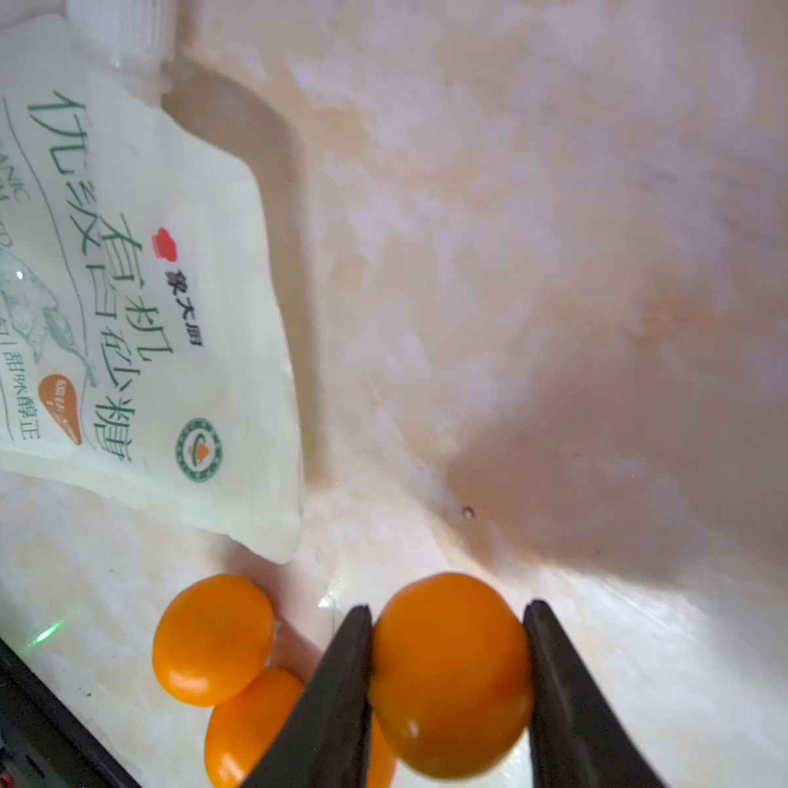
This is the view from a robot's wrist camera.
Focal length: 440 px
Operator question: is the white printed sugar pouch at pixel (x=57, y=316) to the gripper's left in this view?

yep

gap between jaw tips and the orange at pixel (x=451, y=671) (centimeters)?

1.9 cm

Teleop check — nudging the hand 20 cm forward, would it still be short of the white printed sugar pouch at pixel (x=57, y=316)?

nope

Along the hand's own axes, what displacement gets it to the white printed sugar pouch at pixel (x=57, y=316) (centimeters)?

left 13.2 cm / up 3.7 cm / forward 8.2 cm

